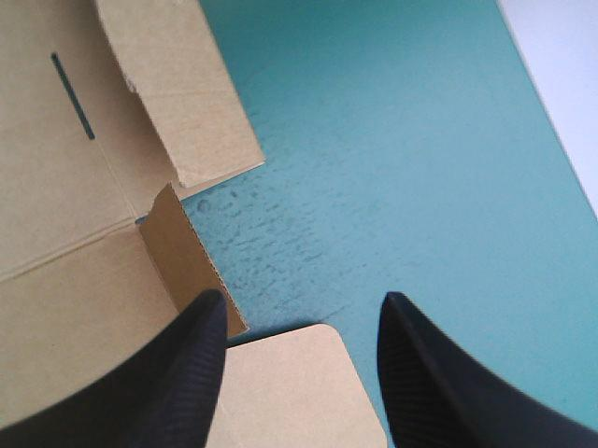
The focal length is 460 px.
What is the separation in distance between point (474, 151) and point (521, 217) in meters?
0.079

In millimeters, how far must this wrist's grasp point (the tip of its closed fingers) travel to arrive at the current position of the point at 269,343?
233

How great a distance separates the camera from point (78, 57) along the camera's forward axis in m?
0.311

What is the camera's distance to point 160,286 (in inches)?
12.52

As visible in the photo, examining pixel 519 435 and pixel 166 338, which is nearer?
pixel 519 435

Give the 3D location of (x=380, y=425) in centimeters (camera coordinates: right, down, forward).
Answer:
(6.6, 17.7, 37.0)

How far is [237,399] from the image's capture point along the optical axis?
0.331 meters

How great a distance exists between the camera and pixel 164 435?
0.232 feet

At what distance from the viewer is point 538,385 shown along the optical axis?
0.428 meters

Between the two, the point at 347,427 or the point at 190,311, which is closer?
the point at 190,311

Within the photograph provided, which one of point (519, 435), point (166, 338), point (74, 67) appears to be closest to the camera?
point (519, 435)

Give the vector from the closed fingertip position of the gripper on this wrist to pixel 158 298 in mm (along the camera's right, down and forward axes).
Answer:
(-97, 33, 194)

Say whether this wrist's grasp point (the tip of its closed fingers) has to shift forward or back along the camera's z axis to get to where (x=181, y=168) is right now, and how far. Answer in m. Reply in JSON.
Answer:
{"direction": "forward", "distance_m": 0.152}

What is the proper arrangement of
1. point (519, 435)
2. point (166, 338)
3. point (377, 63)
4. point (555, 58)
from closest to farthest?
point (519, 435) → point (166, 338) → point (377, 63) → point (555, 58)

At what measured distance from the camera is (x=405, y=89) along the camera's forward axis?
1.317 ft

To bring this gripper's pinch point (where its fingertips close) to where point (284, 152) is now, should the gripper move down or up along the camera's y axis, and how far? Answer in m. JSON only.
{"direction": "up", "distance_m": 0.071}

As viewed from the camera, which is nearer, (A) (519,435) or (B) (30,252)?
(A) (519,435)

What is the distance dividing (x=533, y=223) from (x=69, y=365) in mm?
404

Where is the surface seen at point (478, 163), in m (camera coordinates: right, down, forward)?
(0.165, -0.035, 0.424)

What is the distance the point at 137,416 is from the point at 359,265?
0.318 meters

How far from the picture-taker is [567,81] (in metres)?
0.475

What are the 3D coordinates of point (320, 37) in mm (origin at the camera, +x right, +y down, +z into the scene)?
(18, -134, 375)

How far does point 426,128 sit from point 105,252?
0.278 metres

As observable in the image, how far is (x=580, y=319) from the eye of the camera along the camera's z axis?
45.1 cm

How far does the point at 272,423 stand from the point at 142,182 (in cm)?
19.7

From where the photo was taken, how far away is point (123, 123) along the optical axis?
31.7 cm
